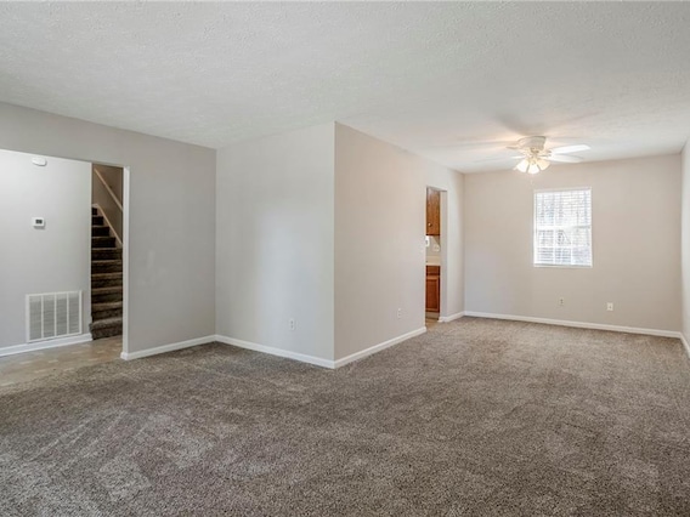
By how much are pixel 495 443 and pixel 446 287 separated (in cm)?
408

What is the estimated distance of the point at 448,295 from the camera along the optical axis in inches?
256

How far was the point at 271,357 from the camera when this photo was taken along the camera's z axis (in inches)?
176

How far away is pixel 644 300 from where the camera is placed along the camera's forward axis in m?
5.56

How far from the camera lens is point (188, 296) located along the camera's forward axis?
500 cm

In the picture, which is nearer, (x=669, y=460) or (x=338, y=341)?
(x=669, y=460)

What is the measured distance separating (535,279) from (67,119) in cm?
644

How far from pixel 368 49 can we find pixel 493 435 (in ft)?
8.58

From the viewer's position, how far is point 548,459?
233cm

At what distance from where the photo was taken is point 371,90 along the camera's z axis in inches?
126

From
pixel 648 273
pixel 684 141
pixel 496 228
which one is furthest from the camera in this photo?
pixel 496 228

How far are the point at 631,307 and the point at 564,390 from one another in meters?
3.12

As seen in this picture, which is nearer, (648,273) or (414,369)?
(414,369)

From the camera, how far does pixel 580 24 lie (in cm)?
222

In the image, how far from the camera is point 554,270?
20.4 ft

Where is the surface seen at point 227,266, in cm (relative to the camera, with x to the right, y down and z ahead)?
(-149, 10, 514)

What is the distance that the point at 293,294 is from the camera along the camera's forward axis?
4414 mm

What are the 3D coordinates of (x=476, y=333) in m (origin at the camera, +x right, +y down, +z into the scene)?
(1.85, 1.05, 5.62)

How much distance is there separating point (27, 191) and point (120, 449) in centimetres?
392

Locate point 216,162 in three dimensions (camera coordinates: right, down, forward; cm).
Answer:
(-167, -126, 527)

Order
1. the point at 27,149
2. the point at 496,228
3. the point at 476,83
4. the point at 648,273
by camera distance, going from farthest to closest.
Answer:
the point at 496,228 → the point at 648,273 → the point at 27,149 → the point at 476,83

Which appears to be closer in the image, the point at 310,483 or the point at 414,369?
the point at 310,483

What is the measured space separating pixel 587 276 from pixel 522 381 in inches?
124
